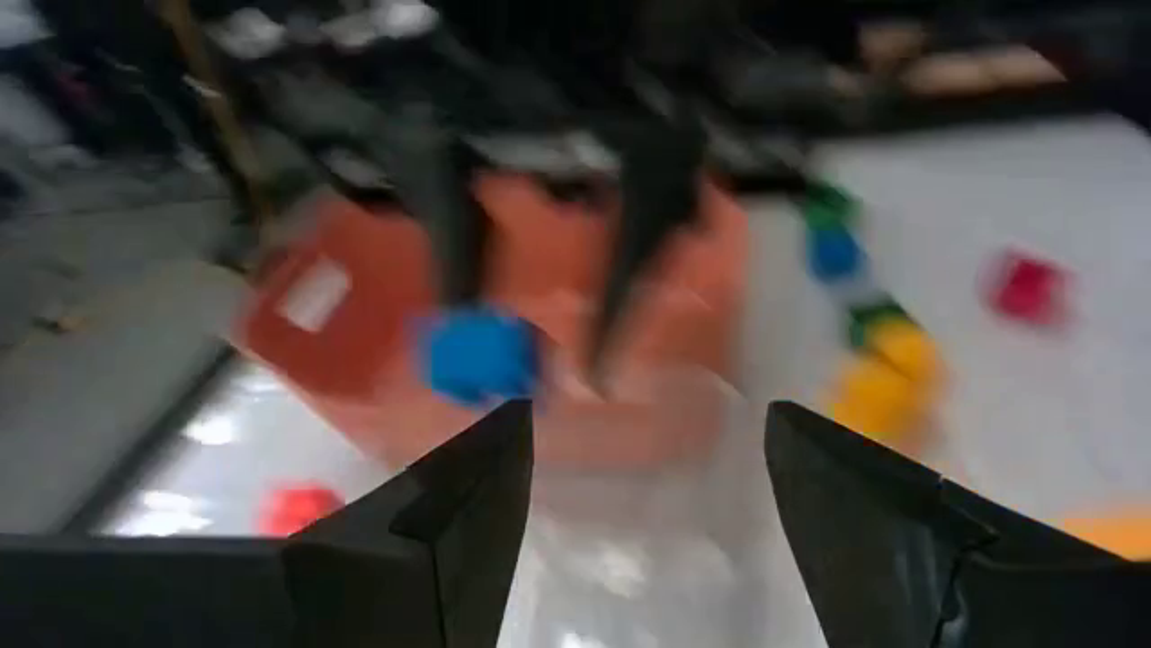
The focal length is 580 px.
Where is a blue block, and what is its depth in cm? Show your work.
Position in the image: (477, 342)
Edges: (421, 356), (538, 356)
Apparent size = 538 − 421 = 117 px
Physical size ≈ 3.5 cm
Depth = focal length × physical size / apparent size = 580 × 3.5 / 117 = 17.4 cm
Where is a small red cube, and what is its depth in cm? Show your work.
Position in the image: (1029, 290)
Edges: (1023, 320), (1041, 262)
Apparent size = √((1041 − 1023)² + (320 − 262)²) = 61 px
Physical size ≈ 3.6 cm
Depth = focal length × physical size / apparent size = 580 × 3.6 / 61 = 34.2 cm
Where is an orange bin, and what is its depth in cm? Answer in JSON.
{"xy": [346, 294], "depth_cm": 40.2}
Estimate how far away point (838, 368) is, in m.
0.355
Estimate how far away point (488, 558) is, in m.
0.078
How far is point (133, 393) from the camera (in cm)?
203.8
